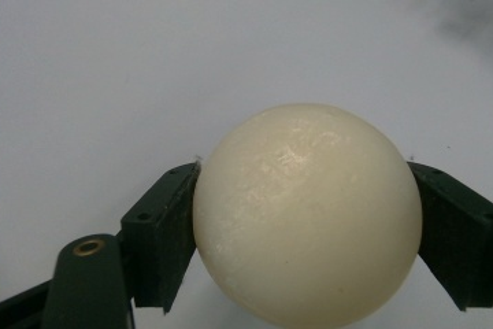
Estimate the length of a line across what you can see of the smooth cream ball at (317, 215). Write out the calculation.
True size ≈ 6.2 cm
Endpoints: (193, 215), (421, 215)
Apparent size = 421 - 193 = 228 px
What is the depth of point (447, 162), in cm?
18.7
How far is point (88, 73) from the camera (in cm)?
21.4
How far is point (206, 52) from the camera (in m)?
0.224
